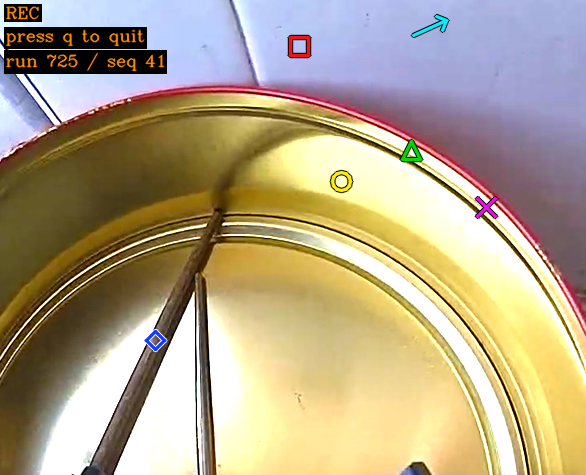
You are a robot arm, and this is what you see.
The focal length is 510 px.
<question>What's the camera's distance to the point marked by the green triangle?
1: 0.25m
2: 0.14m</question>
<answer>2</answer>
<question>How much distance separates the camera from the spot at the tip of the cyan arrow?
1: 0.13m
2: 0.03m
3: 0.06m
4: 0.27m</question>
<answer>1</answer>
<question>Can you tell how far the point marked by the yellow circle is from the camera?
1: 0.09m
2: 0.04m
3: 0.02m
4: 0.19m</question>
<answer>4</answer>
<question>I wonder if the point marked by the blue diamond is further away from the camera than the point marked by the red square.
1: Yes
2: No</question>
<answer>1</answer>
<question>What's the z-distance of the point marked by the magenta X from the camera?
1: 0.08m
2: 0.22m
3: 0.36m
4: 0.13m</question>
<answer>4</answer>
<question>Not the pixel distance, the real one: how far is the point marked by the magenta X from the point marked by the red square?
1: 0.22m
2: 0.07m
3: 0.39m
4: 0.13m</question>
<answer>2</answer>
